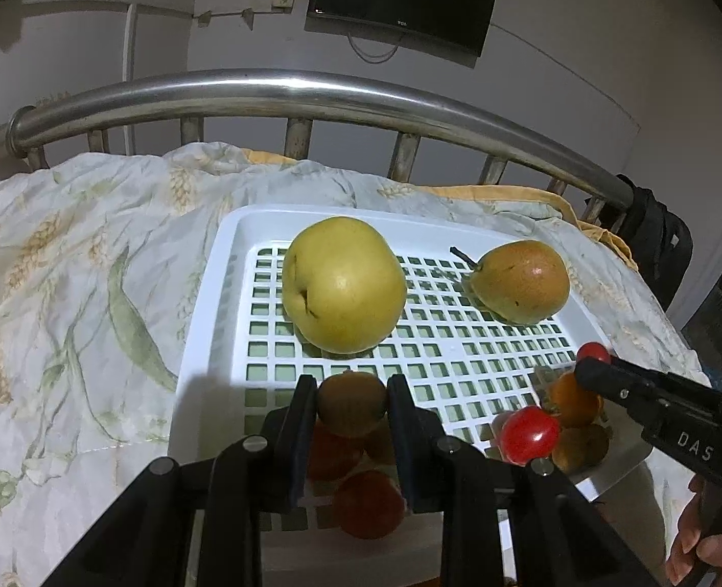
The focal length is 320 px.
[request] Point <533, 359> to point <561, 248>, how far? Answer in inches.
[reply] The distance is about 8.6 in.
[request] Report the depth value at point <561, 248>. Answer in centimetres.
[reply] The camera is 35.0 cm from point <561, 248>.
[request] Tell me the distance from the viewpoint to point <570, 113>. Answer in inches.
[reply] 49.4 in.
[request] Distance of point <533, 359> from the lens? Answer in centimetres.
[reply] It's 21.4 cm away.
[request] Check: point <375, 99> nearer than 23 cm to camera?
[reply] No
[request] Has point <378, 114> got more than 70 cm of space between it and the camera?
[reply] No
